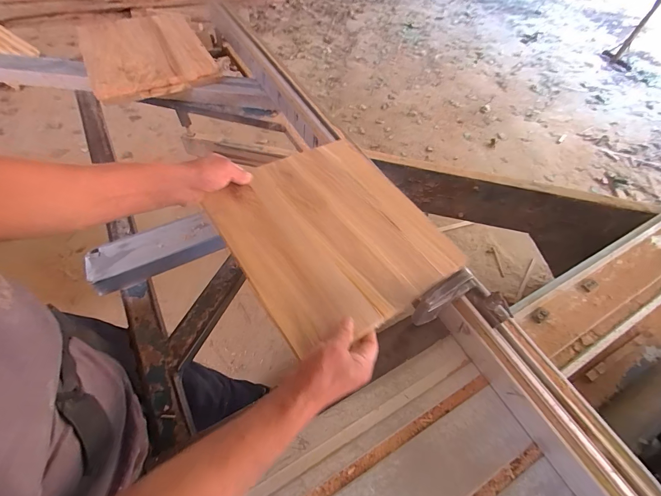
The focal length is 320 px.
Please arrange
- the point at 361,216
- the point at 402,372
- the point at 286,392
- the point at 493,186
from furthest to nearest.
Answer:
the point at 493,186, the point at 361,216, the point at 402,372, the point at 286,392

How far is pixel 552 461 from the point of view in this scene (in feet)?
1.40

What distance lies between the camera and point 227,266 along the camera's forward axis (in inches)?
24.32

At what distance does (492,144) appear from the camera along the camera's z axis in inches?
87.11

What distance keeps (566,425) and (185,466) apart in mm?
448

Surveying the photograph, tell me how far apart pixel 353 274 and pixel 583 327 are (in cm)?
49.3

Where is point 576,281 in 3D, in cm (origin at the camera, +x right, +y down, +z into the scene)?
(52.2, 7.1, 67.5)

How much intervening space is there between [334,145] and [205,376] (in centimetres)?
59.2

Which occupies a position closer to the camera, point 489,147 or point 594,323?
point 594,323

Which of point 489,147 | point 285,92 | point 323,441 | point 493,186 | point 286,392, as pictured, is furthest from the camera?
point 489,147

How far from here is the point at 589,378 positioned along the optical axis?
2.226 ft

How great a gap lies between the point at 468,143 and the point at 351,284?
2.13 metres

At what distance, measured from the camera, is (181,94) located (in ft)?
2.97

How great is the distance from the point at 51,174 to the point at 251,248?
24.3 centimetres

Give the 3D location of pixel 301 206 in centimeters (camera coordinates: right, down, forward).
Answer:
(-4.8, -7.0, 53.1)

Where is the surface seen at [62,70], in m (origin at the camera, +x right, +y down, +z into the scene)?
(-0.776, -0.516, 0.923)

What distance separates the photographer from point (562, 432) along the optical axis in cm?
40.3

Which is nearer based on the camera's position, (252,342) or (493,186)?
(493,186)

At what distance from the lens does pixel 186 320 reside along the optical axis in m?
0.56

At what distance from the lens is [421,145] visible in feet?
7.08

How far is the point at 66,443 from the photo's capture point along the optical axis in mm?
274

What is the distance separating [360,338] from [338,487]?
188 mm

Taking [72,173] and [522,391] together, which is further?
[522,391]
